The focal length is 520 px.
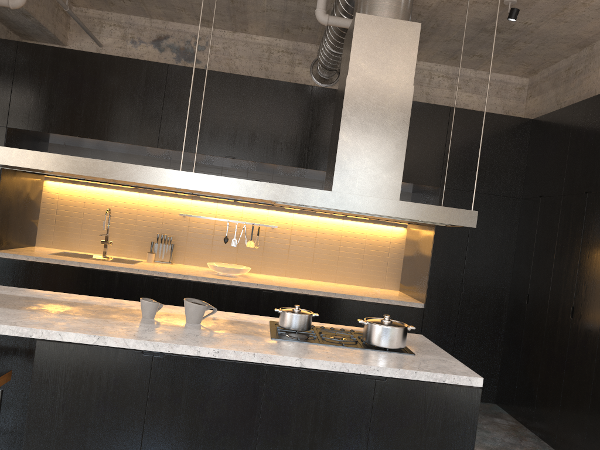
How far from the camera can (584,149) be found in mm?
4490

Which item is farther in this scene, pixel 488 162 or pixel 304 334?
pixel 488 162

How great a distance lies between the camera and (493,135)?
5.43 meters

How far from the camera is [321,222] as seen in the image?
6.32 meters

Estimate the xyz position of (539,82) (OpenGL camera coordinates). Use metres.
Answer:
(2.87, 1.71, -6.22)

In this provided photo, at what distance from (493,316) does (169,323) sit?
3.77 m

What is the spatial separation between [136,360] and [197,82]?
3.43m

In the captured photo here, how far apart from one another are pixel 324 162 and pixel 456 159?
1.37 metres

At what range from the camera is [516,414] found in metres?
5.02

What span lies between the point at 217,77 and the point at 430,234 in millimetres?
2731

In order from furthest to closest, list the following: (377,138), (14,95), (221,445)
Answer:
(14,95), (377,138), (221,445)

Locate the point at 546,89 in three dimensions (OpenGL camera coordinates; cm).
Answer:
(287, 158, -605)

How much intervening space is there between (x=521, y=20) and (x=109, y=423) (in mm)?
4840

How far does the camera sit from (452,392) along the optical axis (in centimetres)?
259

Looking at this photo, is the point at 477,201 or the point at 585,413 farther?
the point at 477,201

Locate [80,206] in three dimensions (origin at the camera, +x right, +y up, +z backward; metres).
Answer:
(-2.58, 0.22, -6.10)

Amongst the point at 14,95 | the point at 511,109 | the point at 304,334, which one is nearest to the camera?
the point at 304,334

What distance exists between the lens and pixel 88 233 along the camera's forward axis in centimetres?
611

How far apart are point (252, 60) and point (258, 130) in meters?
1.46

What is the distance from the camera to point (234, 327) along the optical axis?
304 centimetres

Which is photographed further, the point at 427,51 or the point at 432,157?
the point at 427,51

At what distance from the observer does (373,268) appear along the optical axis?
6.37 m

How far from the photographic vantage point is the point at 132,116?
5.15 meters
